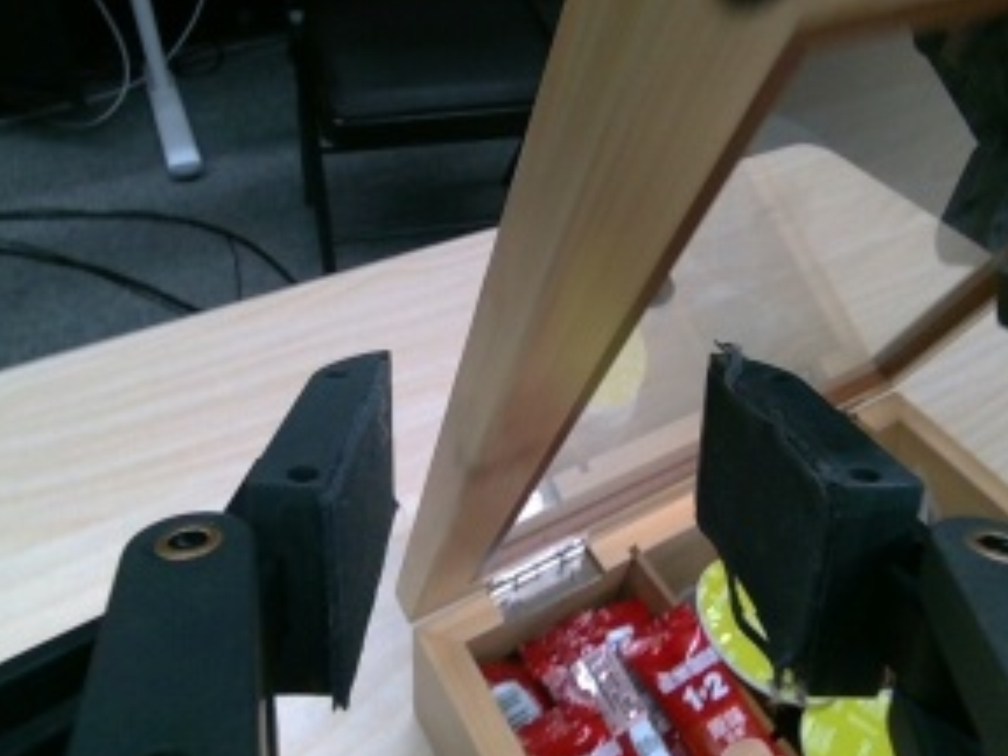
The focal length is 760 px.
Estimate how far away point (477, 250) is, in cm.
49.5
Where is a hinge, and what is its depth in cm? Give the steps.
Position in the image: (561, 568)
Endpoints: (498, 602), (589, 556)
Span in the image = sqrt((589 - 498)**2 + (602 - 556)**2) = 102 px
Real span ~ 3.5 cm
Distance from the camera = focal length * real span / span in the image = 760 * 3.5 / 102 = 26.1 cm
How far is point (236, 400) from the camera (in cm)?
39.4
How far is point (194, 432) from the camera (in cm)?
37.9
